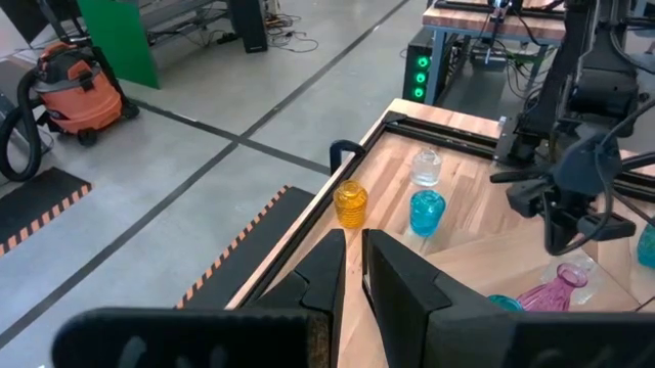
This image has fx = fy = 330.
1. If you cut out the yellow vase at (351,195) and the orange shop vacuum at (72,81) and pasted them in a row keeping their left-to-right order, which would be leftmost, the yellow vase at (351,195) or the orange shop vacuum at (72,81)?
The orange shop vacuum
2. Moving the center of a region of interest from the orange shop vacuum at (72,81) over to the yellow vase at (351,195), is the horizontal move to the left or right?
Right
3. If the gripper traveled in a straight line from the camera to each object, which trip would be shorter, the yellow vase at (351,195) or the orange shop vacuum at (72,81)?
The yellow vase
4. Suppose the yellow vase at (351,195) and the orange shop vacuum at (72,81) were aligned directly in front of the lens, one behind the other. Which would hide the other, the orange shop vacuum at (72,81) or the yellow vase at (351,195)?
The yellow vase
